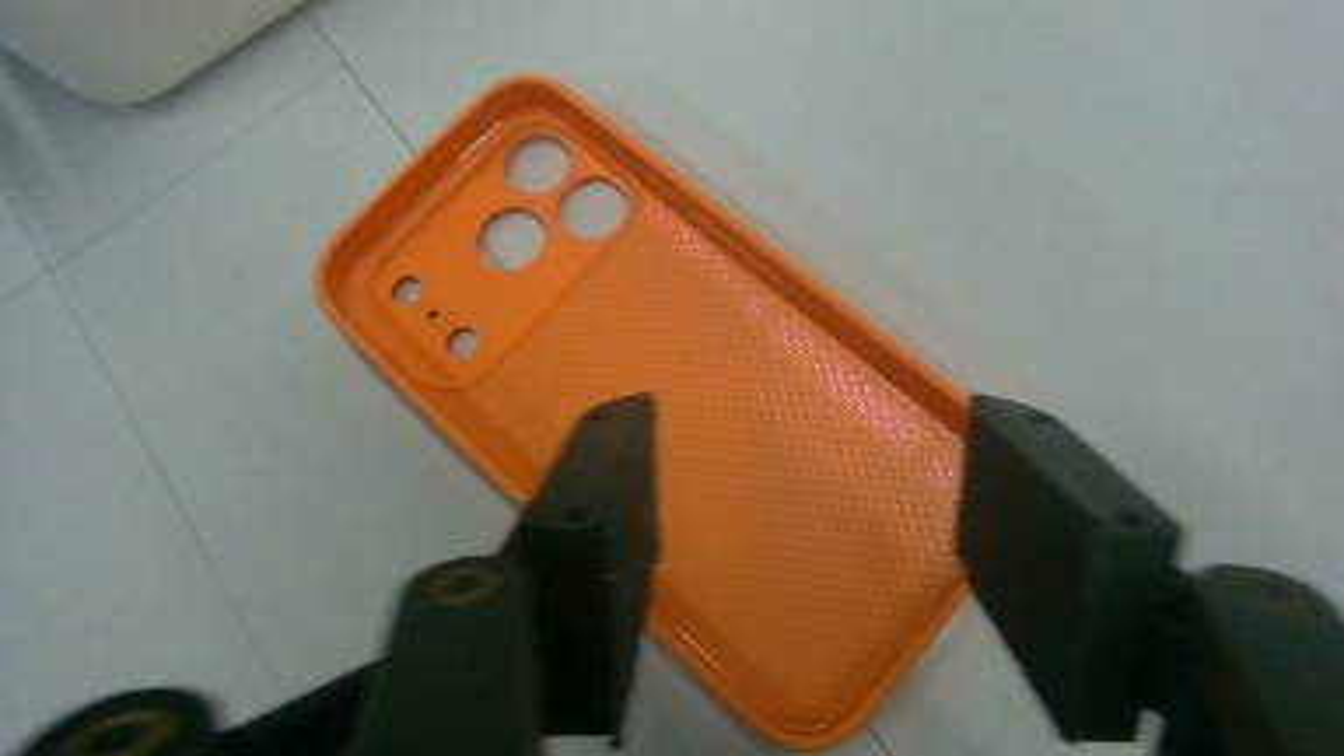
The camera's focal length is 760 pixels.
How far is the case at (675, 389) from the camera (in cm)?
16.9
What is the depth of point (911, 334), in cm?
16.5
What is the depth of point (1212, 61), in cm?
17.5
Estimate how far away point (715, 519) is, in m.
0.16
